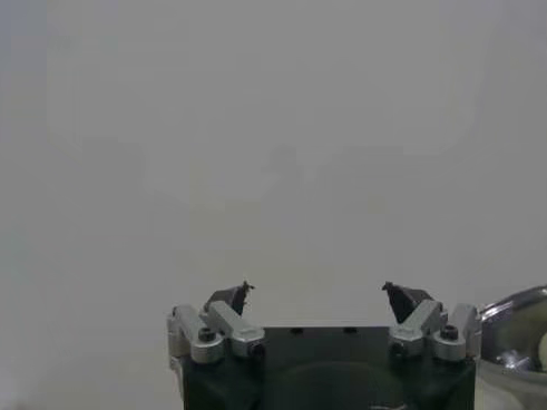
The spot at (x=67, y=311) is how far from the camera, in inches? about 24.5 in
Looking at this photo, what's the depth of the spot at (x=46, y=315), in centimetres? about 62.4 cm
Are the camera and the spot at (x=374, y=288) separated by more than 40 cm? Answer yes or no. yes
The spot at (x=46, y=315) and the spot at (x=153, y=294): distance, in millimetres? about 181 mm
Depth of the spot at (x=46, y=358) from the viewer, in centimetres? about 62.0 cm
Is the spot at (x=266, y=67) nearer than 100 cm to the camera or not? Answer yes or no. yes
